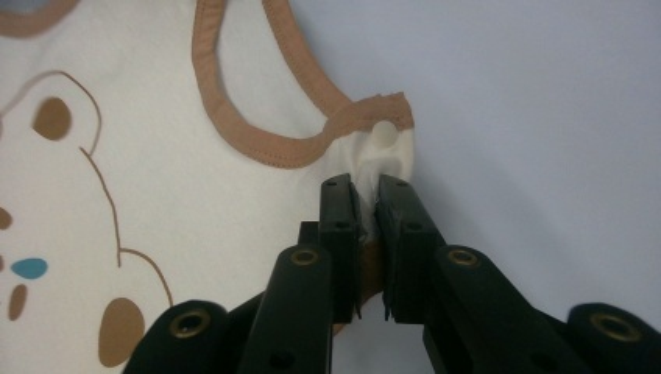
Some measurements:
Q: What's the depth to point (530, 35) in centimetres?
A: Around 20.2 centimeters.
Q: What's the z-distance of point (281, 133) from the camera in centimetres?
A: Its depth is about 14.5 centimeters.
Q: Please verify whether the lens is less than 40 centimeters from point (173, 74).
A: Yes
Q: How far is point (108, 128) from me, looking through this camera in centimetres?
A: Close to 16.5 centimeters.
